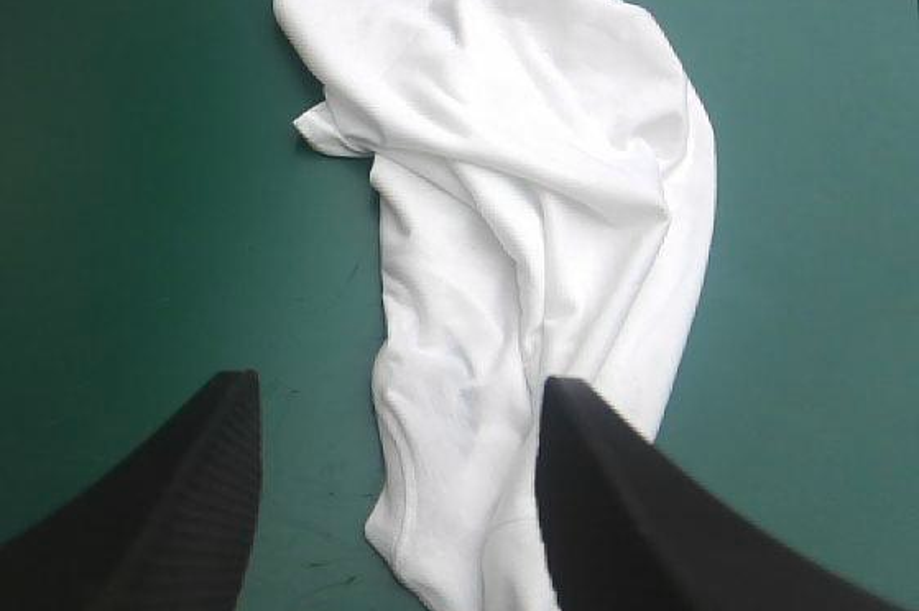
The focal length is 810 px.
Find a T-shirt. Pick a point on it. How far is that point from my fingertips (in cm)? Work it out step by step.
Where the fingertips would meet: at (400, 431), depth ≈ 12.2 cm
T-shirt: at (525, 158), depth ≈ 48.5 cm
Ahead = object depth - fingertip depth = 48.5 - 12.2 = 36.3 cm
Right of the fingertips ≈ 7.9 cm
Down from the fingertips ≈ -6.8 cm
Total distance = √(ahead² + right² + down²) = √(36.3² + 7.9² + (-6.8)²) = 37.8 cm
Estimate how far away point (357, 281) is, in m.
0.49
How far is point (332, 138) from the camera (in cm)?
52.7
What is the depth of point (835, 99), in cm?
57.9
